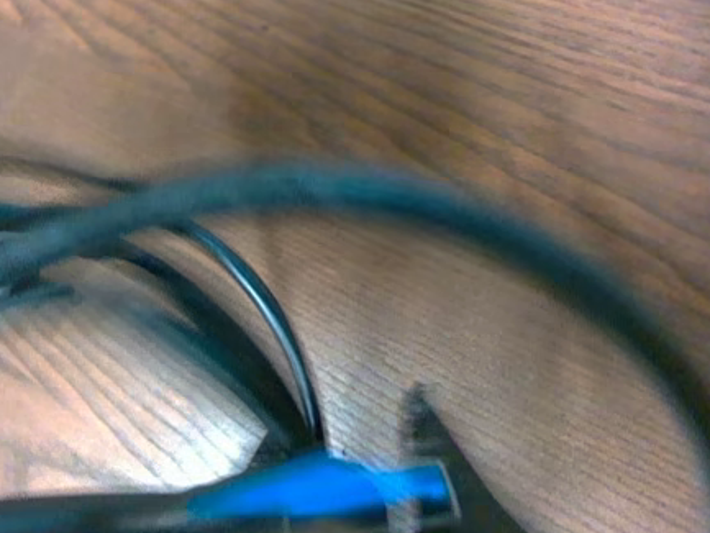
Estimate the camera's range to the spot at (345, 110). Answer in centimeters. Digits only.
26.8
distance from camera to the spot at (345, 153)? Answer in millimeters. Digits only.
262
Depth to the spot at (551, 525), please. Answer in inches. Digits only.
8.0
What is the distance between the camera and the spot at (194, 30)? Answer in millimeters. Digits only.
308
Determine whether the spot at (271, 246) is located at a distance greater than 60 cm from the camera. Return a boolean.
False
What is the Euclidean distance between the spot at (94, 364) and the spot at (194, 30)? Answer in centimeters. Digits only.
19.8
